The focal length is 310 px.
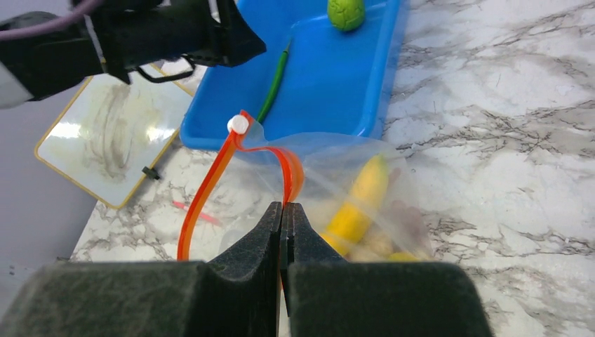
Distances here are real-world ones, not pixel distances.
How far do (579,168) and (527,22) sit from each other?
0.222 metres

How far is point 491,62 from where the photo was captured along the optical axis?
16.20 inches

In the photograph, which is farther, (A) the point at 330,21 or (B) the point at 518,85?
(A) the point at 330,21

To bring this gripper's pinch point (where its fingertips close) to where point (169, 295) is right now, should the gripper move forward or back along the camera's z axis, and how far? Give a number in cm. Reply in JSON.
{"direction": "back", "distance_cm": 11.8}

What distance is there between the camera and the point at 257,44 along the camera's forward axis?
441 millimetres

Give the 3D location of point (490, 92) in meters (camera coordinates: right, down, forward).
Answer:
(0.251, -0.103, 0.395)

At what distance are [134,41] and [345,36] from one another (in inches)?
14.67

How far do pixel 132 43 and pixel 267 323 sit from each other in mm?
343

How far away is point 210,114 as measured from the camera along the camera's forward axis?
0.501m

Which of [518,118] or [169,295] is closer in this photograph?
[169,295]

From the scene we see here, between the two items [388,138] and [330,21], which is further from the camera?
[330,21]

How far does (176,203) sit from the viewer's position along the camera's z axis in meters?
0.600

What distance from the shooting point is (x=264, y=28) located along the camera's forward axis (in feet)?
1.936

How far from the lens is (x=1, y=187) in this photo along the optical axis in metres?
0.628

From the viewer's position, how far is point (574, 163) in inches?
12.68

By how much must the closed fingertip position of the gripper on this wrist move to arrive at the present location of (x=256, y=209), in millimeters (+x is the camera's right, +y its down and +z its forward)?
(-64, 45, 351)

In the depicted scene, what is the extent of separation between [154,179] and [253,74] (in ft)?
1.046

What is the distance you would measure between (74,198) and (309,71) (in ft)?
2.124

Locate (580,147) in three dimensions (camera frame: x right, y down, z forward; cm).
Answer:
(30.4, -2.5, 32.5)

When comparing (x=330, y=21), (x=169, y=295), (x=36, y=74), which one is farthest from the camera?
(x=330, y=21)

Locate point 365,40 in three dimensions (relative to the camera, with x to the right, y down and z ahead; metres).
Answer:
(0.115, -0.229, 0.532)

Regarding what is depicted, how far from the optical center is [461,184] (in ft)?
1.203

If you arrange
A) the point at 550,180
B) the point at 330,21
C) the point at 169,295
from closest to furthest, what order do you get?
1. the point at 169,295
2. the point at 550,180
3. the point at 330,21

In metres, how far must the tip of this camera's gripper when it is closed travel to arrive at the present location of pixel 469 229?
0.283

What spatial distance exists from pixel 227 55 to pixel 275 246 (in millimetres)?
358

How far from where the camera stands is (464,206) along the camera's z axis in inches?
14.02

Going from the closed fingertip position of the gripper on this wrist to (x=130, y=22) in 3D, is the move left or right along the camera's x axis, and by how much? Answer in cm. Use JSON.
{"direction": "left", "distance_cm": 16.7}
